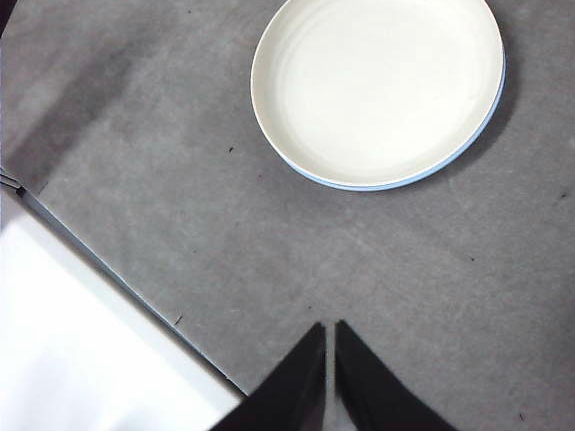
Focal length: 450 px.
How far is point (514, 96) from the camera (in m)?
0.36
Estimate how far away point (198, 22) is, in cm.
47.6
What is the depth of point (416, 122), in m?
0.36
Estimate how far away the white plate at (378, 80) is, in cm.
36.8
